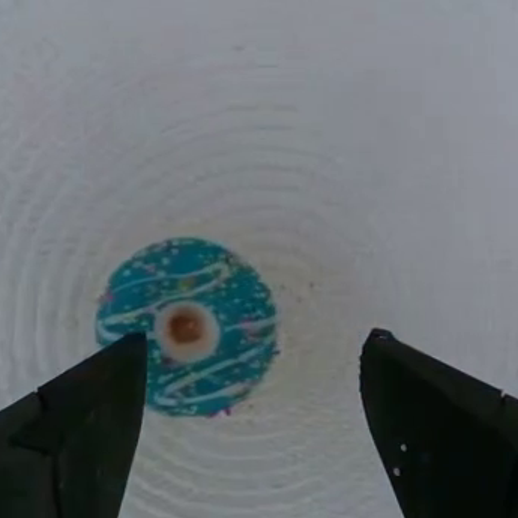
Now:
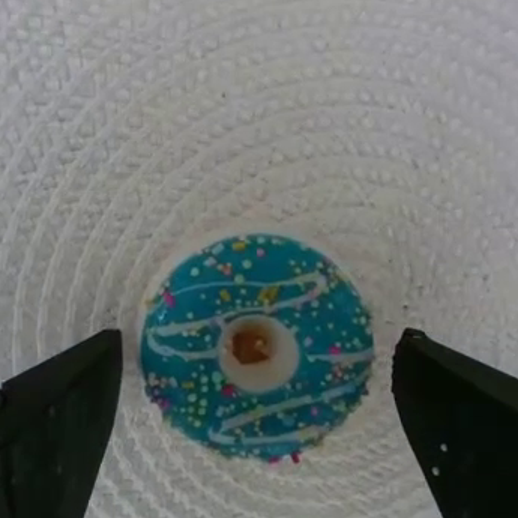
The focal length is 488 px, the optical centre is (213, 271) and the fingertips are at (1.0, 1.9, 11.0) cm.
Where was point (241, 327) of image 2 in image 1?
[174, 313]
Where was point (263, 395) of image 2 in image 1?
[195, 364]
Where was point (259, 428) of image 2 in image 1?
[194, 389]
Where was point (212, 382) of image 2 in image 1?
[153, 357]
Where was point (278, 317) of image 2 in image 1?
[197, 300]
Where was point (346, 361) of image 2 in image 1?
[254, 327]
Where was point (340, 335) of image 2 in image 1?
[245, 308]
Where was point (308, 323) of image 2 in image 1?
[220, 301]
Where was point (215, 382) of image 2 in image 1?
[155, 357]
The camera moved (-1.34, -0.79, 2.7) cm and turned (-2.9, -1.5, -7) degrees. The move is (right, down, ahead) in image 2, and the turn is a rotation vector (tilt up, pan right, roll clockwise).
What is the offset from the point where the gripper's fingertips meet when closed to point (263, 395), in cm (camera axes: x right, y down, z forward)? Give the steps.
In image 1: (195, 364)
Lens distortion: small
With the camera's turn undone = (195, 364) rotated by (2.9, 1.5, 7) degrees = (198, 337)
Shift in x = 198 - 263 = -65 px
Pixels from centre = 198 - 213 = -15 px
Depth = (focal length * move right - pixels from centre * move ahead) / shift = (488 * (-1.34) - (-15) * 2.7) / (-65) = (-653.92 - (-40.5)) / (-65) = -613.42 / (-65) = 9.4 cm
Right of the camera = (x - centre x) * depth / focal length = (263 - 213) * 9.4 / 488 = 1.0 cm
Down from the camera = (y - centre y) * depth / focal length = (395 - 271) * 9.4 / 488 = 2.4 cm
From the fingertips = (right, down, depth) - fingertips = (1.0, 2.4, 9.4) - (1.0, 1.9, 11.0) = (0.0, 0.5, -1.6) cm
Between the fingers? yes
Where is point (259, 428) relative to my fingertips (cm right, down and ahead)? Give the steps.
In image 1: (194, 389)
Lens distortion: small
With the camera's turn undone = (194, 389) rotated by (2.9, 1.5, 7) degrees = (194, 361)
Shift in y = 361 - 428 = -67 px
Pixels from centre = 361 - 271 = 90 px
Depth = (focal length * move down - pixels from centre * move ahead) / shift = (488 * (-0.79) - 90 * 2.7) / (-67) = (-385.52 - 243) / (-67) = -628.52 / (-67) = 9.4 cm
Right of the camera = (x - centre x) * depth / focal length = (259 - 213) * 9.4 / 488 = 0.9 cm
Down from the camera = (y - centre y) * depth / focal length = (428 - 271) * 9.4 / 488 = 3.0 cm
From the fingertips = (right, down, depth) - fingertips = (0.9, 3.0, 9.4) - (1.0, 1.9, 11.0) = (-0.1, 1.1, -1.6) cm
Between the fingers? yes
